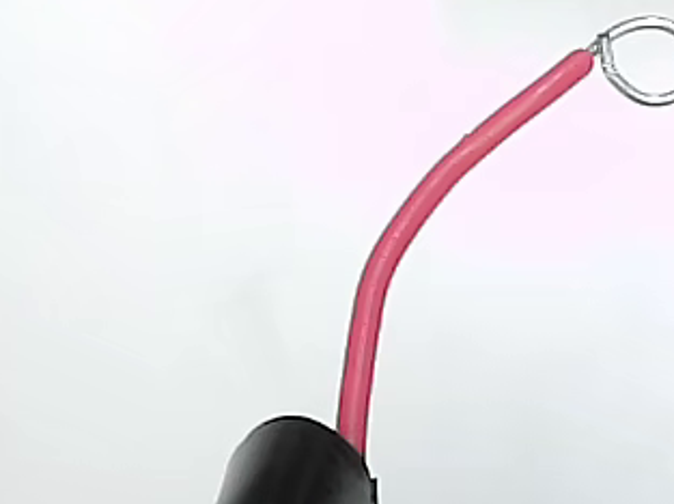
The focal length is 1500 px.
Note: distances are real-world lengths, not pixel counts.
Compute the norm of the vector from the point at <74, 250> to the point at <244, 298>. Answer in a sentence.
The distance from the point at <74, 250> to the point at <244, 298> is 0.037 metres.
Where along the depth axis is the point at <207, 311>, counting from the camera? Tell me briefly.
The depth of the point at <207, 311> is 0.286 metres.
Depth estimate for the point at <74, 250>, please. Answer in a sentence.
The point at <74, 250> has a depth from the camera of 0.294 metres.
The point at <113, 246> — depth? Answer in a sentence.
Judging by eye, the point at <113, 246> is 0.294 metres from the camera.
How far does the point at <67, 212> lie from the point of view of this shot? Answer in a sentence.
From the viewpoint of this photo, the point at <67, 212> is 0.297 metres away.
Give the depth of the point at <65, 74> relative to the camera. Answer in a sentence.
In camera coordinates, the point at <65, 74> has a depth of 0.310 metres.
how far between the point at <259, 143> and the point at <67, 212>
Answer in a sentence.
Measured point to point, the point at <259, 143> and the point at <67, 212> are 0.042 metres apart.
What is the Euclidean distance between the point at <207, 311> and the point at <65, 74>? Answer in a sentence.
The point at <207, 311> and the point at <65, 74> are 0.063 metres apart.
